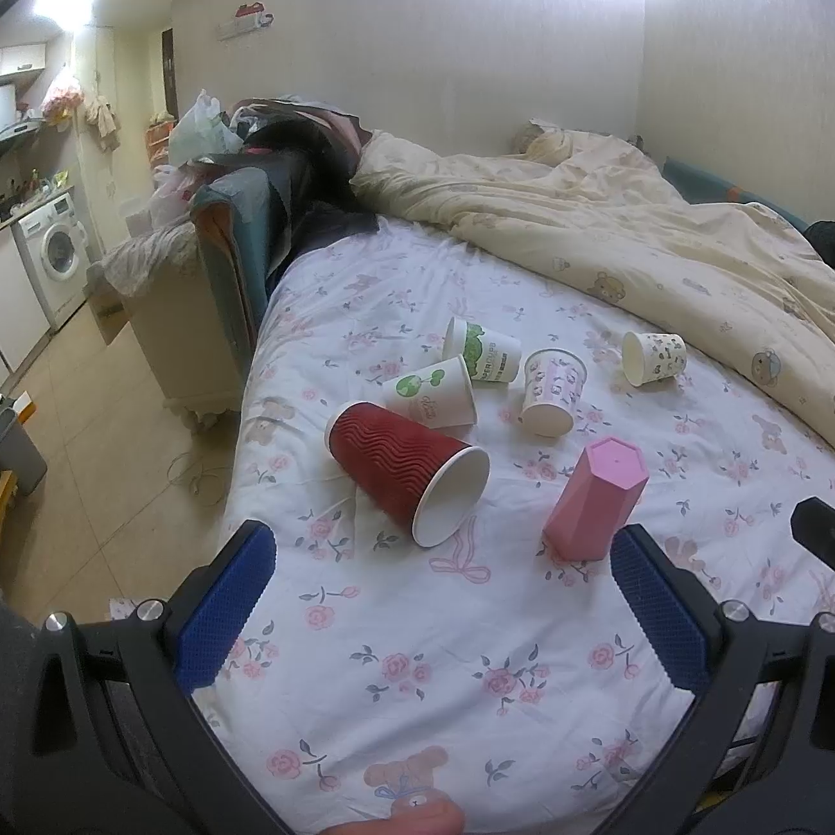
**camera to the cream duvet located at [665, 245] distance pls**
Approx. 0.708 m

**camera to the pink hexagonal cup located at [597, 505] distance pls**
Approx. 0.261 m

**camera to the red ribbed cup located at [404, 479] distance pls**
Approx. 0.271 m

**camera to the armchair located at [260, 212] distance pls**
Approx. 0.509 m

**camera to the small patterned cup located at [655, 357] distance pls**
Approx. 0.426 m

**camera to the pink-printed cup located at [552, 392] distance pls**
Approx. 0.370 m

